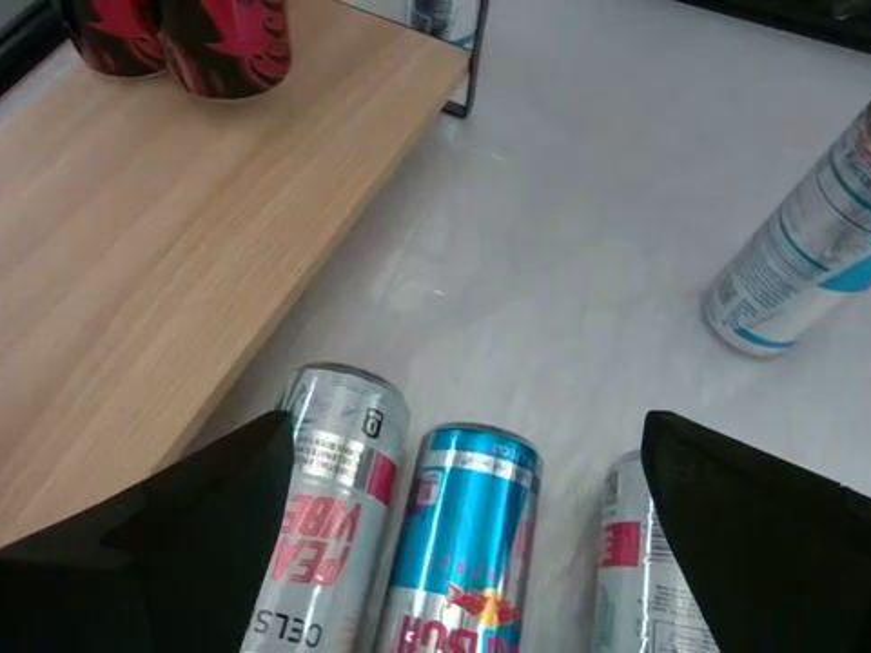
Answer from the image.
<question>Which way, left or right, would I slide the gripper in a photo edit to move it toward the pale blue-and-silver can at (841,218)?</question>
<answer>right</answer>
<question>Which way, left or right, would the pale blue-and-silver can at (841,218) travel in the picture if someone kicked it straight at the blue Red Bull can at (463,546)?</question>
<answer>left</answer>
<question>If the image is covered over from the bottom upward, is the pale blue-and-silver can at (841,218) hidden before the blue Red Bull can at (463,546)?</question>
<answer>no</answer>
